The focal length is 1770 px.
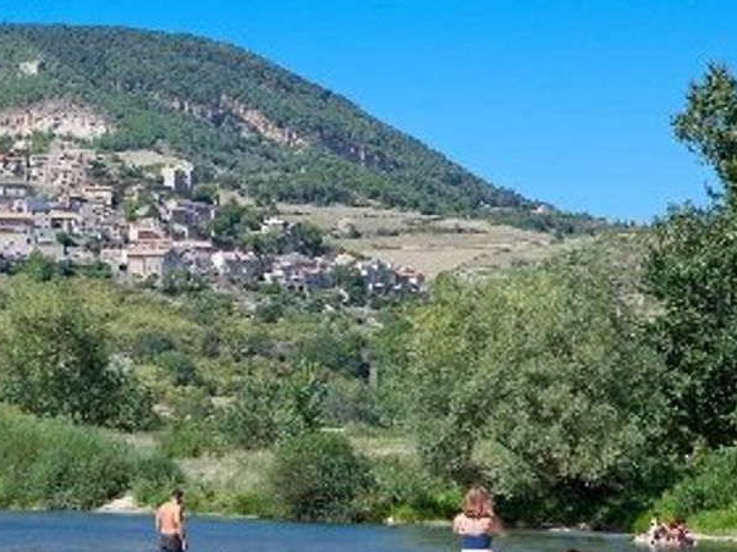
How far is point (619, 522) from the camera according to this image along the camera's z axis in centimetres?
5925

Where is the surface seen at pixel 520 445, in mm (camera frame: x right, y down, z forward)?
(4983, 5570, 58651)

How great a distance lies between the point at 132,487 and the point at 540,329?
61.9 ft

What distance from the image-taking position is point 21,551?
4311 cm

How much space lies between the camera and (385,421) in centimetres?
6712

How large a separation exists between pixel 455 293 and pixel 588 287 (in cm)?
475

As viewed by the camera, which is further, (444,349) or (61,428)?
(61,428)

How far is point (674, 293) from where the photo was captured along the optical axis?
59932 millimetres

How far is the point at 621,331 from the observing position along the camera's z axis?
6056cm

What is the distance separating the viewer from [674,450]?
199 ft

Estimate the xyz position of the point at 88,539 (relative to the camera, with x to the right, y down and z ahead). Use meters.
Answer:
(-7.64, 7.19, 48.36)

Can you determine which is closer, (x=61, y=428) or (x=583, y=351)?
(x=583, y=351)

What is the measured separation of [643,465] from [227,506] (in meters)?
16.5

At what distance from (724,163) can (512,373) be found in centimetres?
981

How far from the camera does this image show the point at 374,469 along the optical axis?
64251mm

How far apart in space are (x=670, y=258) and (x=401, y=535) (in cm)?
1414

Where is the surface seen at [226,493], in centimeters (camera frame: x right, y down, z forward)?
(-541, 832, 6767)

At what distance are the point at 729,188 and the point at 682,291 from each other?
4.31 m

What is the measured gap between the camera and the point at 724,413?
5997cm

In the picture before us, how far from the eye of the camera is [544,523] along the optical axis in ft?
196
